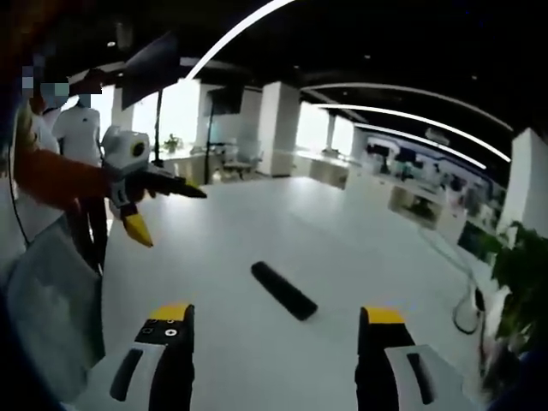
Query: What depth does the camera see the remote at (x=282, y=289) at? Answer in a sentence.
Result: The distance from the camera to the remote at (x=282, y=289) is 29.3 centimeters.
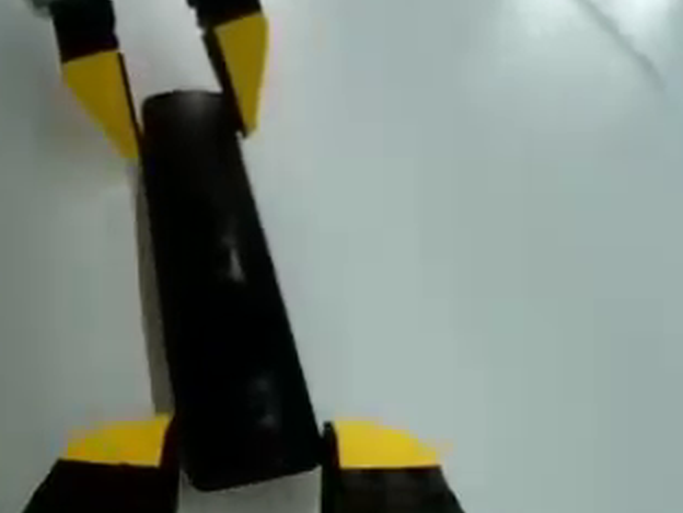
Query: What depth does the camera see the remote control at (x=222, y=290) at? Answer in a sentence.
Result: The distance from the camera to the remote control at (x=222, y=290) is 12.2 centimeters.
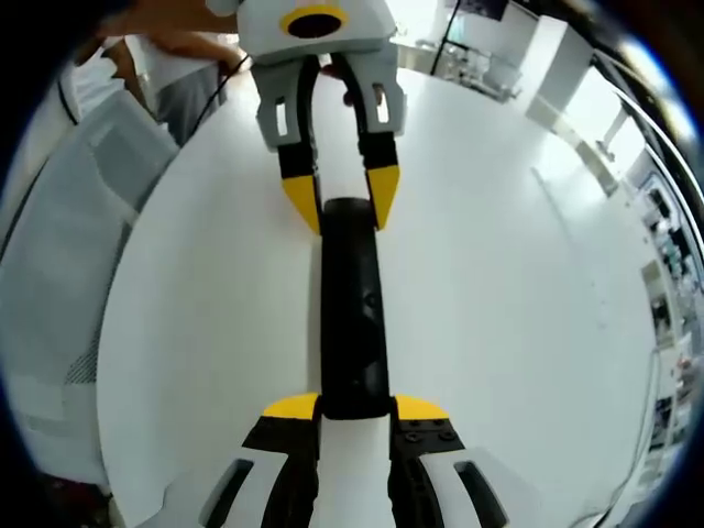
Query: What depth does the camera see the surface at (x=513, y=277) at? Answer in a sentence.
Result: The distance from the camera to the surface at (x=513, y=277) is 18.6 centimeters.
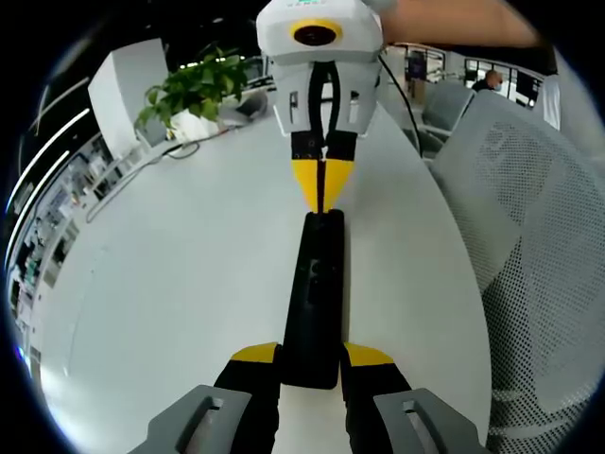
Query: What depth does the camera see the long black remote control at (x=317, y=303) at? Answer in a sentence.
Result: The distance from the camera to the long black remote control at (x=317, y=303) is 13.4 centimeters.
